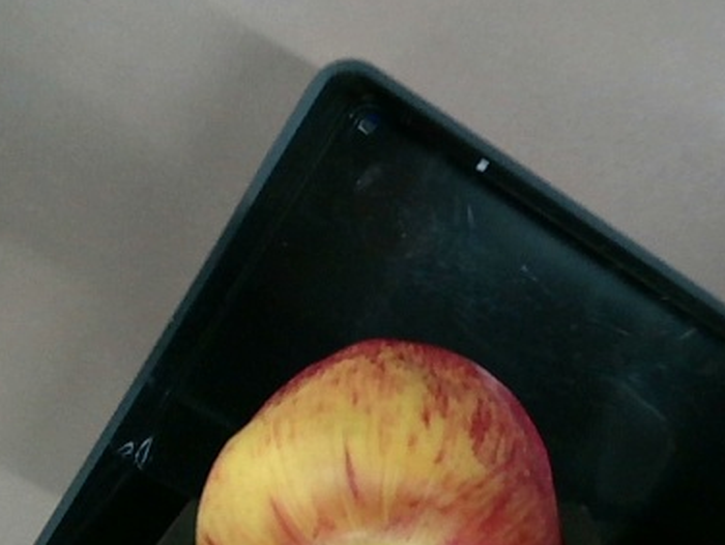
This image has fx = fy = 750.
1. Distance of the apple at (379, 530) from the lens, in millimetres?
around 121 millimetres
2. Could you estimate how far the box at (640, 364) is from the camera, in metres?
around 0.352 metres
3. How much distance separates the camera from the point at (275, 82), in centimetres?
around 34.2 centimetres
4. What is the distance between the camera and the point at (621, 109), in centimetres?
around 33.5 centimetres
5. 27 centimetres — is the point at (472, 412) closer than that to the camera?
yes
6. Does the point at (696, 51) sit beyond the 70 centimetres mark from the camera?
no
